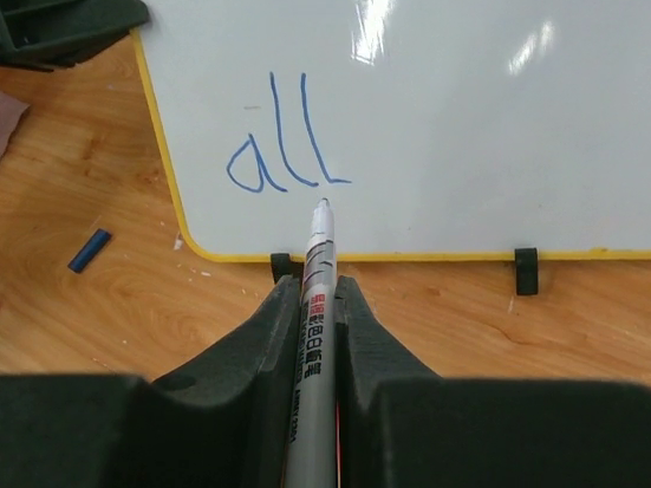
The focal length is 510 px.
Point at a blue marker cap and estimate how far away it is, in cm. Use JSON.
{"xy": [99, 238], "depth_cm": 42.8}
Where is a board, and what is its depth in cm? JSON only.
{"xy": [506, 92], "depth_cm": 27.7}
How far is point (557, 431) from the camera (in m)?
0.032
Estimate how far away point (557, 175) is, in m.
0.288
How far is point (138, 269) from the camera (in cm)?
41.3
